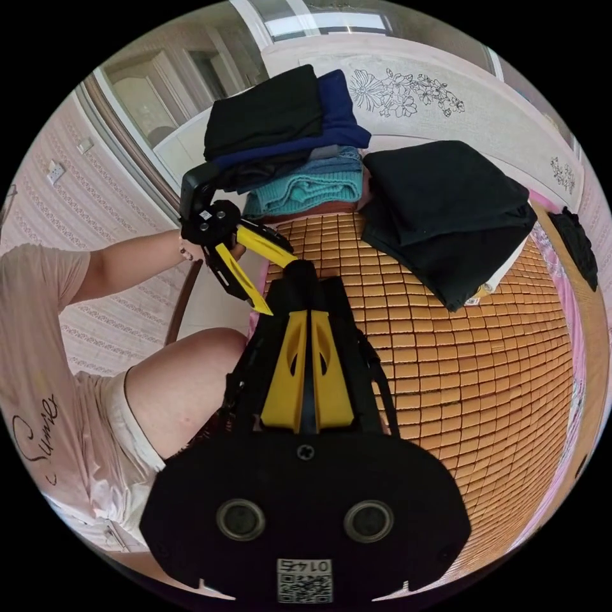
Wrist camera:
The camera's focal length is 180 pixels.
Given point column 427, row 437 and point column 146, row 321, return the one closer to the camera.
point column 427, row 437
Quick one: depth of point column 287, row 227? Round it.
49 cm
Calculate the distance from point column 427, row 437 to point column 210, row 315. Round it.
131 cm
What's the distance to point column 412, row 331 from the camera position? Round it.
31 cm
